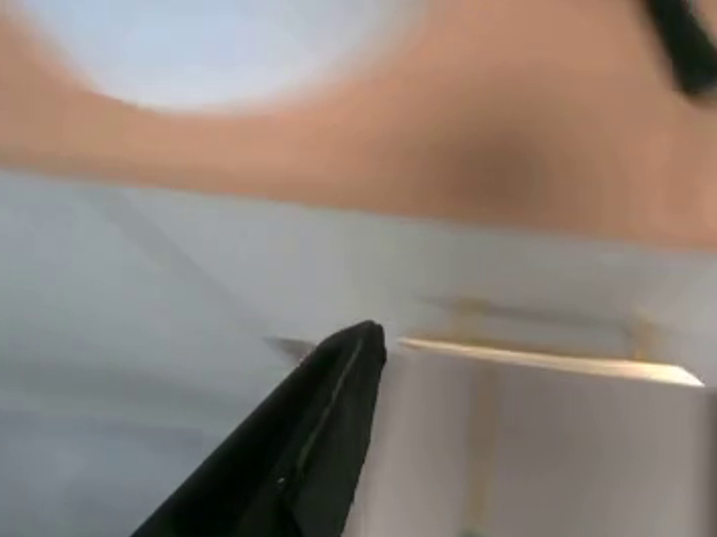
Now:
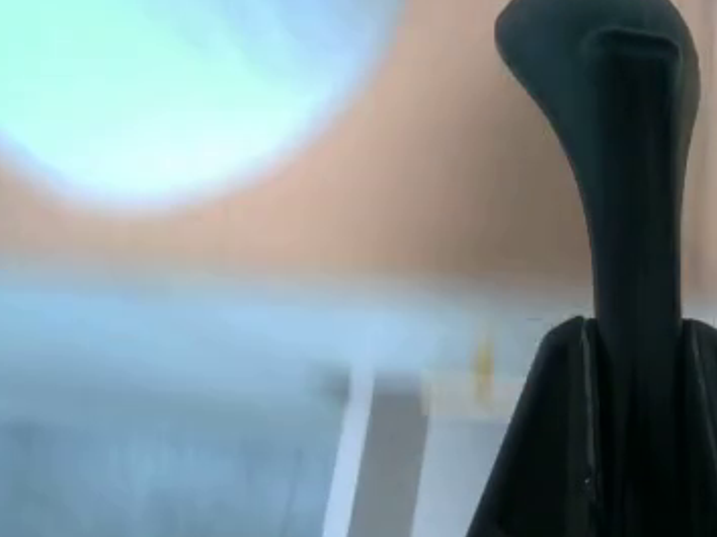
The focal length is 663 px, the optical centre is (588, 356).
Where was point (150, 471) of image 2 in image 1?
[64, 464]
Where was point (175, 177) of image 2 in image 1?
[189, 101]
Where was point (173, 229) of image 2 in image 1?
[181, 152]
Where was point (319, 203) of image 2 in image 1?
[327, 137]
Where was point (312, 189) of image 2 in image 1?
[321, 124]
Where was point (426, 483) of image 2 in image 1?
[375, 465]
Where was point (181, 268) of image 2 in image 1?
[187, 188]
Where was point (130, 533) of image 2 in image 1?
[36, 530]
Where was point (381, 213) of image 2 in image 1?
[386, 150]
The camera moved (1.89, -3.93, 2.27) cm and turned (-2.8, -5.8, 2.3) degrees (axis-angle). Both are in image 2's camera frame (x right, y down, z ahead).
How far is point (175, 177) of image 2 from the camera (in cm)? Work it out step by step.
In image 1: (189, 101)
Lens distortion: small
Corrected for the turn = (189, 101) rotated by (2.8, 5.8, -2.3) degrees = (259, 93)
Disparity in x = 259 - 175 = 84 px
Pixels from centre = 259 - 588 = -329 px
Depth = (focal length · move right - pixels from centre · move ahead) / disparity = (663 · 1.89 - (-329) · 2.27) / 84 = (1253.07 - (-746.83)) / 84 = 1999.9 / 84 = 23.8 cm
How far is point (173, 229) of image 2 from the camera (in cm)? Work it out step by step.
In image 1: (181, 152)
Lens distortion: small
Corrected for the turn = (181, 152) rotated by (2.8, 5.8, -2.3) degrees = (255, 143)
Disparity in y = 143 - 229 = -86 px
Pixels from centre = 143 - 356 = -213 px
Depth = (focal length · move down - pixels from centre · move ahead) / disparity = (663 · (-3.93) - (-213) · 2.27) / (-86) = (-2605.59 - (-483.51)) / (-86) = -2122.08 / (-86) = 24.7 cm
